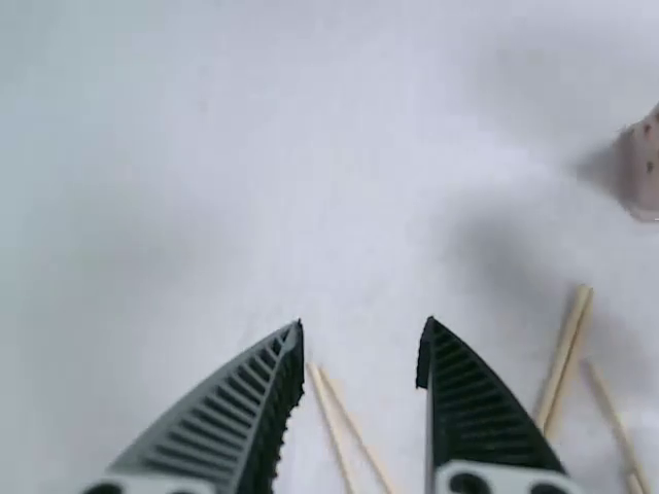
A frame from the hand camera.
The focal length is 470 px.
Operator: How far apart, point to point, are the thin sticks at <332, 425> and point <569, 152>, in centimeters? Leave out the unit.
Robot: 22.9
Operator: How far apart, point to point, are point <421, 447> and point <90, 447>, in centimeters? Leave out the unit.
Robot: 21.0
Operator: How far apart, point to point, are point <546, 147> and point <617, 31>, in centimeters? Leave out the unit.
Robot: 10.5
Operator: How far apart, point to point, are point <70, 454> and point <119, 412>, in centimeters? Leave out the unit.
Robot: 4.2
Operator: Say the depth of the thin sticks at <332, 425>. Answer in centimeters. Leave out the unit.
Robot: 28.6
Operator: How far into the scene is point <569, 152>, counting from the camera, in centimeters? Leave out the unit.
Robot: 30.3
